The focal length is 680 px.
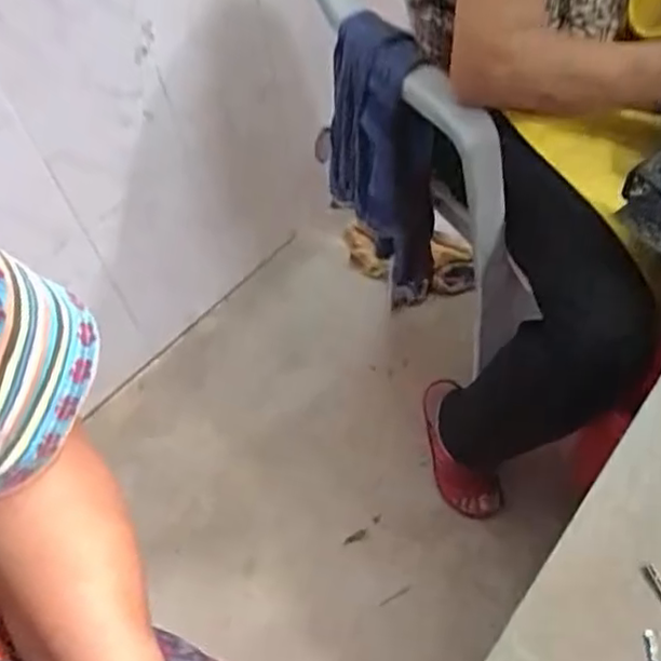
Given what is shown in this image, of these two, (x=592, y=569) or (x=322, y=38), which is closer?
(x=592, y=569)

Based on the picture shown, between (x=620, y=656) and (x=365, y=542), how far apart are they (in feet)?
2.157

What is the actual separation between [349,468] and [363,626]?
0.265 m

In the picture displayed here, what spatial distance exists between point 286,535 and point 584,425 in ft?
1.697

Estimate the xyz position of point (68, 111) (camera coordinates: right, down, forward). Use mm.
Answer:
(-296, -246, 895)

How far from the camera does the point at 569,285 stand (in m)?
0.758

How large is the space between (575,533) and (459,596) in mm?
555

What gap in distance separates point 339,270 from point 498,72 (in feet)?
2.574

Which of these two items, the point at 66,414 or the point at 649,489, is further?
the point at 649,489

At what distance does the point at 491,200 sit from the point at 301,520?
621 millimetres

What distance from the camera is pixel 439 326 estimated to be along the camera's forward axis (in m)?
1.269

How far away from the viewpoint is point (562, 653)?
431 mm

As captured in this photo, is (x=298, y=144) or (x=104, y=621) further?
(x=298, y=144)

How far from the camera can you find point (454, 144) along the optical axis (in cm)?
68.7

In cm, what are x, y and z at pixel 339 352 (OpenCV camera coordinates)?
(2.3, 4.7, 131.2)

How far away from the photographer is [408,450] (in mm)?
1139

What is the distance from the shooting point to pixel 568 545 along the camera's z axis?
470 mm

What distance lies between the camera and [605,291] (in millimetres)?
731

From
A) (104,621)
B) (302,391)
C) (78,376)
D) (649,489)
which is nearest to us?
(104,621)

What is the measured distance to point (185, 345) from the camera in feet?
4.398

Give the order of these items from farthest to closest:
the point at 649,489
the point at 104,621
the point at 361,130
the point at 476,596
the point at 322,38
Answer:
the point at 322,38 > the point at 476,596 > the point at 361,130 > the point at 649,489 > the point at 104,621

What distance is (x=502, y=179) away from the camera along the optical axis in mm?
693

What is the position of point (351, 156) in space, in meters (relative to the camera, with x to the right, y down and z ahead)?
(0.029, -0.193, 0.812)
